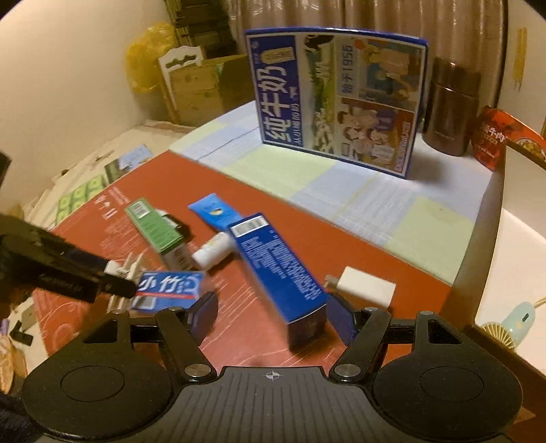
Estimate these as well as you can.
Who's closer to the camera, pixel <170, 194> or pixel <336, 42>? Answer: Pixel <336, 42>.
Depth check: which is nearer the camera, pixel <477, 246> or pixel <167, 141>? Answer: Pixel <477, 246>.
Estimate the camera's range to pixel <120, 213>. In cm, please. Answer: 38.2 cm.
If you measured from the camera, how much farther would pixel <328, 37> be than pixel <96, 286>, in cm? Answer: 11.1 cm.
What's the length of the vector from pixel <120, 213> to pixel <336, 42>, in cm? Answer: 42.8 cm.
How far apart, point to point, are pixel <328, 37> and pixel <167, 141>, in cm? Answer: 112.6 cm.
